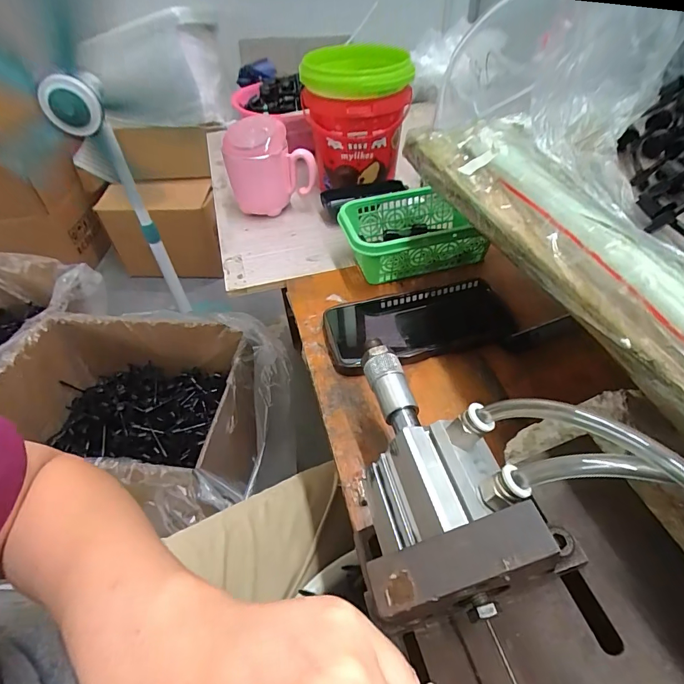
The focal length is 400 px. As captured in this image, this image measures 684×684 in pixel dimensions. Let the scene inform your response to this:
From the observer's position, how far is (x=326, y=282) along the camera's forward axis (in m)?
0.428

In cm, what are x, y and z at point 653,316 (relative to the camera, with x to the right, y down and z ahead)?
(13.2, -1.1, 16.9)

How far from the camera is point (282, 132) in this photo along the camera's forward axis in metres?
0.455

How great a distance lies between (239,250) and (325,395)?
0.241m

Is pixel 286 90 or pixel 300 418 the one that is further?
pixel 300 418

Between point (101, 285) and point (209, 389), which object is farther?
point (101, 285)

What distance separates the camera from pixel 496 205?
0.255 meters

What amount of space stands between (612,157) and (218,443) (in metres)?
0.645

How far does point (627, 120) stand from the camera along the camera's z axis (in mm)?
265

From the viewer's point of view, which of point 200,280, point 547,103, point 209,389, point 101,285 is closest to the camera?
point 547,103

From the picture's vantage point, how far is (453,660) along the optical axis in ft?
0.618

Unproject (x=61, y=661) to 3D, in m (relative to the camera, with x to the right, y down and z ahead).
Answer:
(-0.201, 0.229, 0.286)

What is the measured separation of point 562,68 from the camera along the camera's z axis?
225 millimetres

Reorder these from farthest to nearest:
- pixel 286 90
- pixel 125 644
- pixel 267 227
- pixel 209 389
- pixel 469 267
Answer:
pixel 209 389, pixel 286 90, pixel 267 227, pixel 469 267, pixel 125 644

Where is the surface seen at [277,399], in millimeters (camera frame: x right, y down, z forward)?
(-101, 90, 627)

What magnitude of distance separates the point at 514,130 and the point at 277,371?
18.80 inches

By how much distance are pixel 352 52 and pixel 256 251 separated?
0.894 feet

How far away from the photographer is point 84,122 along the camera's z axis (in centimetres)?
78.8

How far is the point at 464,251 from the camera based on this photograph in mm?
414

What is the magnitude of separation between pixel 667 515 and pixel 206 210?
1.435 metres

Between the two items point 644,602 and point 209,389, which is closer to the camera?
point 644,602

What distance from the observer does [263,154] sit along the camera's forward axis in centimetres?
45.9

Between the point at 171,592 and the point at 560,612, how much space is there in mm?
172
